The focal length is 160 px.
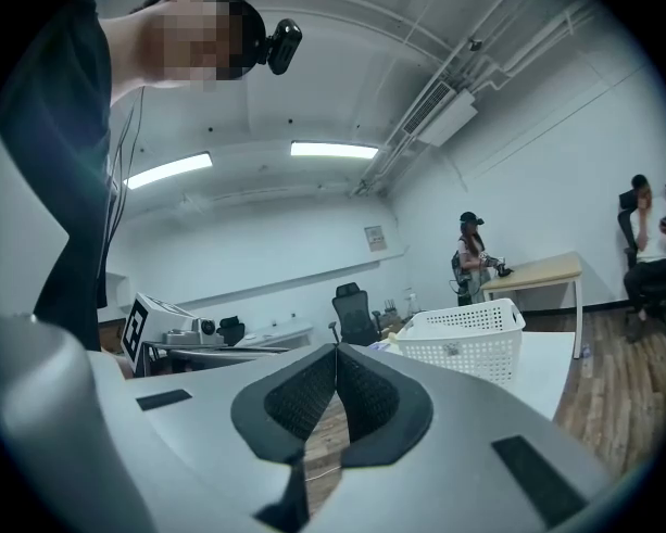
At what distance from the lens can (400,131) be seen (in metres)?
2.17

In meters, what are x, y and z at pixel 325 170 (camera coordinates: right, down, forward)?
(-0.148, -1.823, 2.875)

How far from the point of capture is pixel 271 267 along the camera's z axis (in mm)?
2798

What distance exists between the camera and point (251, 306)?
2.65m

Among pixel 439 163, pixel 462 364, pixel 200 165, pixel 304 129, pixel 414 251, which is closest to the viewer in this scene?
pixel 462 364

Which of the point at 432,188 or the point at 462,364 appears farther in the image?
the point at 432,188

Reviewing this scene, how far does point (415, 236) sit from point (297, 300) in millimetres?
2709

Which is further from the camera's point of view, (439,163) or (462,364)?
(439,163)

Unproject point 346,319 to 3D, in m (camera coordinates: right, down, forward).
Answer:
(0.183, 0.751, 2.257)

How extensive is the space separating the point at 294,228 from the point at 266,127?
1.74 metres

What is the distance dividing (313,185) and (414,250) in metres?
2.45

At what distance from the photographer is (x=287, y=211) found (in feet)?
10.01

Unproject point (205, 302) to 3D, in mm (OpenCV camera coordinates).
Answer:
(-2212, 629, 2435)

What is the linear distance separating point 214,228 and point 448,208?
163.81 inches

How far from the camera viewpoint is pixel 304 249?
9.908 feet

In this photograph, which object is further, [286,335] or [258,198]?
[258,198]

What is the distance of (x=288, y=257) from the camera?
2911mm

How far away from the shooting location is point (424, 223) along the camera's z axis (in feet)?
9.63

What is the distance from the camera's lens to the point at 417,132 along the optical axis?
69.81 inches

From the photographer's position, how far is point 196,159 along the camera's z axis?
1.29 meters

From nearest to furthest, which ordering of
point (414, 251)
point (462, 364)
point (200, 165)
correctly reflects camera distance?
point (462, 364), point (200, 165), point (414, 251)

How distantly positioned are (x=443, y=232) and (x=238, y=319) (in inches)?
151.54

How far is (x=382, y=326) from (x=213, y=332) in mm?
3210
